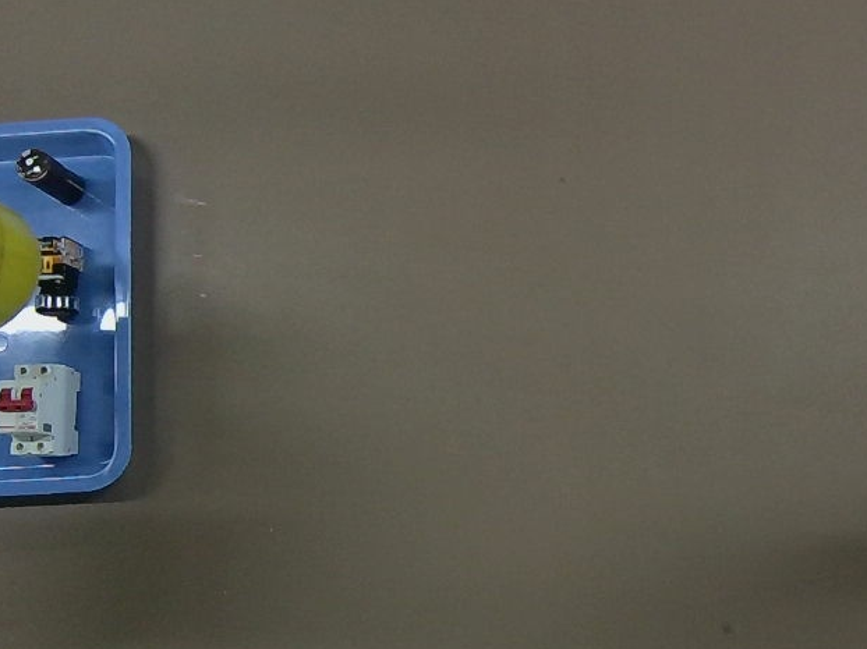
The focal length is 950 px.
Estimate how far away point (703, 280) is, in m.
0.870
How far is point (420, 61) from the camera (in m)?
0.889
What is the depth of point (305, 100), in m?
0.885
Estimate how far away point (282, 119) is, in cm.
88.5
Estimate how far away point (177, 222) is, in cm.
87.5
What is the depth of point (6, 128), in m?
0.854
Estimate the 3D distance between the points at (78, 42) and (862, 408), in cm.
79.5
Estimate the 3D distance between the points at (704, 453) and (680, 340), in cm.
10.3
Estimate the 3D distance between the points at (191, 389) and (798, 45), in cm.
63.8
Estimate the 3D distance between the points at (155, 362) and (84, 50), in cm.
30.4
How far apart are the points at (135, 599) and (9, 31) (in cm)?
54.2
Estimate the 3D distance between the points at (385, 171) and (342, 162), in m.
0.041
